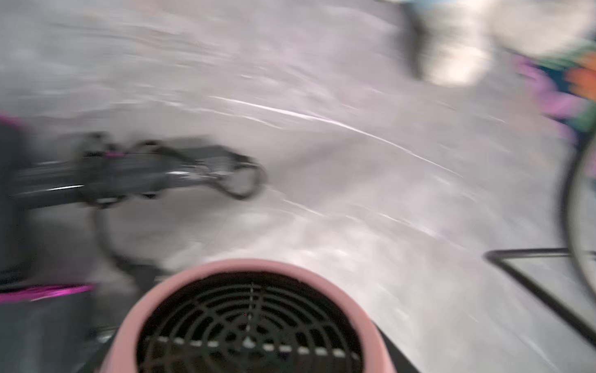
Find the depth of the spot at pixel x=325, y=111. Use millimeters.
365 millimeters
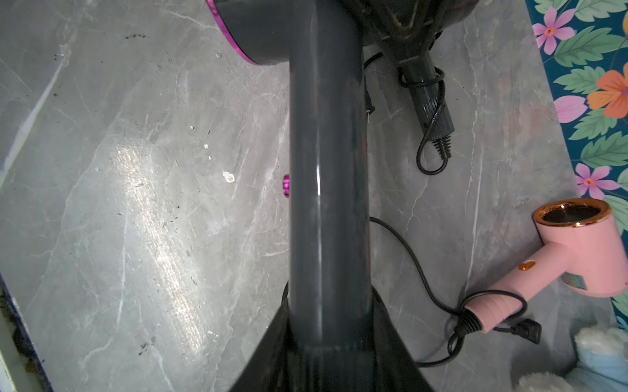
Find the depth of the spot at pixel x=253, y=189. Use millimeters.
239 millimeters
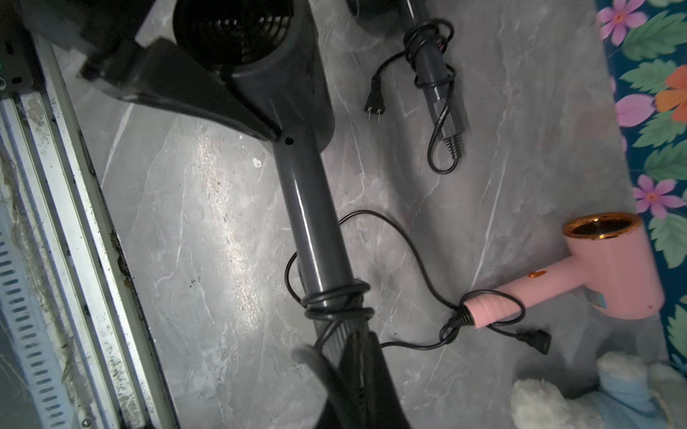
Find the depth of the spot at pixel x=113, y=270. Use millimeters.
308 millimeters
